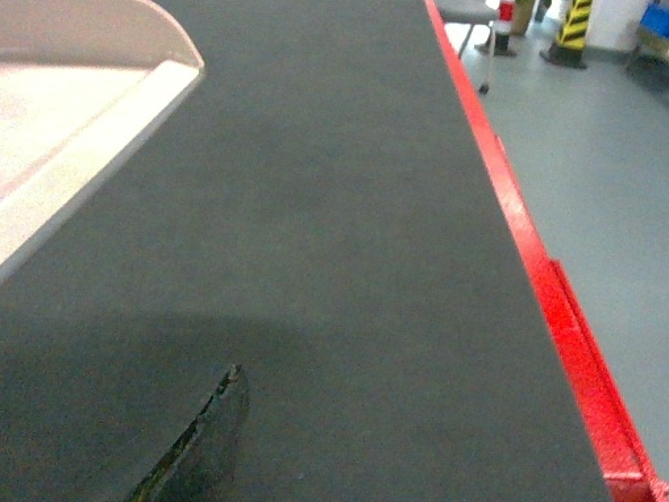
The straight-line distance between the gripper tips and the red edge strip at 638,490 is 28.8 cm.
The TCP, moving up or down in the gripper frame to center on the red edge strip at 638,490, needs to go 21.3 cm down.
